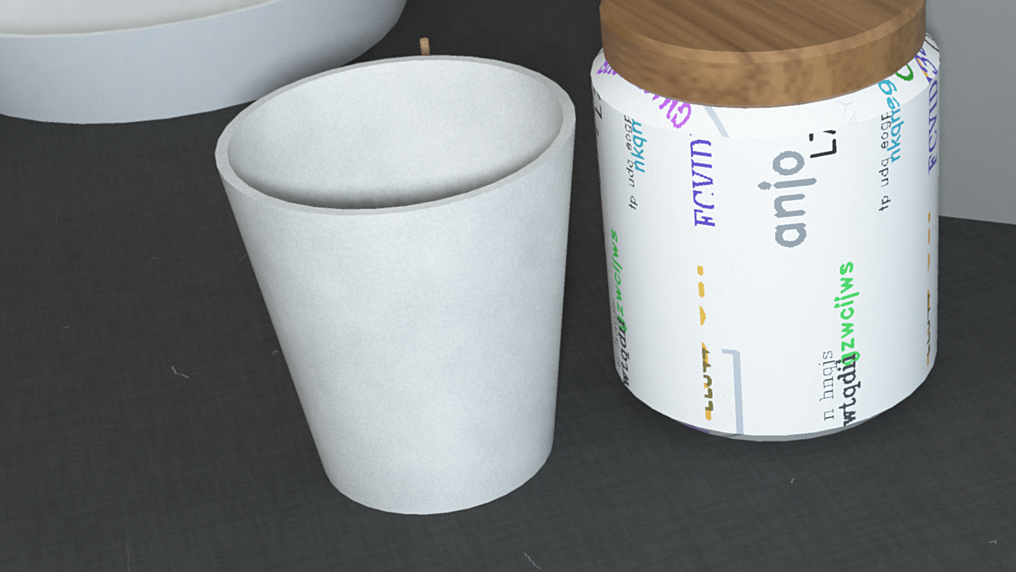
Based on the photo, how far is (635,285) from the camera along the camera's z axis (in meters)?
0.533

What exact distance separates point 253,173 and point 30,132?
0.860ft

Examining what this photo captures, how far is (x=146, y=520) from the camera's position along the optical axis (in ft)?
1.758

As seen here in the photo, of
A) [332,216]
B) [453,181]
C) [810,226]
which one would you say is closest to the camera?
[332,216]

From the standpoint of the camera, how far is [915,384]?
1.782 feet

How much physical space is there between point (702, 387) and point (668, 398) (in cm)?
1.3

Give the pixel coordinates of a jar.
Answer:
(769,208)

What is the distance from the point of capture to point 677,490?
52.5 cm

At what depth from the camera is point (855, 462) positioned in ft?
1.732

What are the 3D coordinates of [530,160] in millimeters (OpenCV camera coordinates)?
(6, -33, 535)

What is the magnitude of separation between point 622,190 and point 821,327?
0.061 meters

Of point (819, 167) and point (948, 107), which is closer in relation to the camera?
point (819, 167)

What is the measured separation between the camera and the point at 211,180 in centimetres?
70.9

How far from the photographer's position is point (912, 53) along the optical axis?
0.502m

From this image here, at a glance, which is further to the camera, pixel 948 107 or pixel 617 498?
pixel 948 107

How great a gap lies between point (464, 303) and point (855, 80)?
0.108 metres

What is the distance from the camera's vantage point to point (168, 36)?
72.0 cm

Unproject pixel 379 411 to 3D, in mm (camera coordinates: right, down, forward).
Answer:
(-32, 31, 506)
